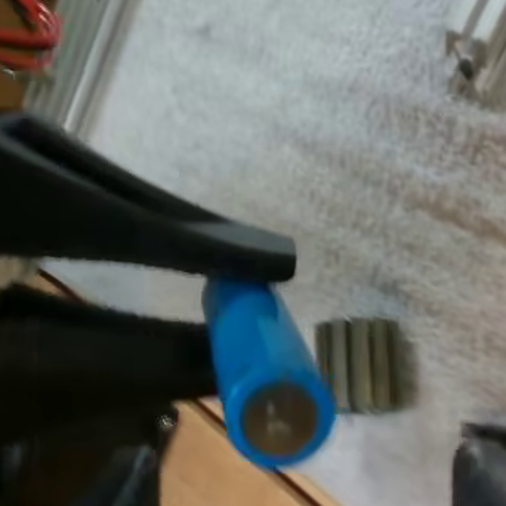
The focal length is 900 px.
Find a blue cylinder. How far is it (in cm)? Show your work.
Location: (274, 392)
Opposite edges: (217, 379), (311, 359)
Span in the image = √((311 − 217)² + (379 − 359)²) = 96 px
Real span ≈ 1.7 cm
Depth = focal length × real span / span in the image = 900 × 1.7 / 96 = 15.9 cm
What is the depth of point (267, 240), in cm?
19.7
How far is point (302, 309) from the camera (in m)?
0.48
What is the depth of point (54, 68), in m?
0.69
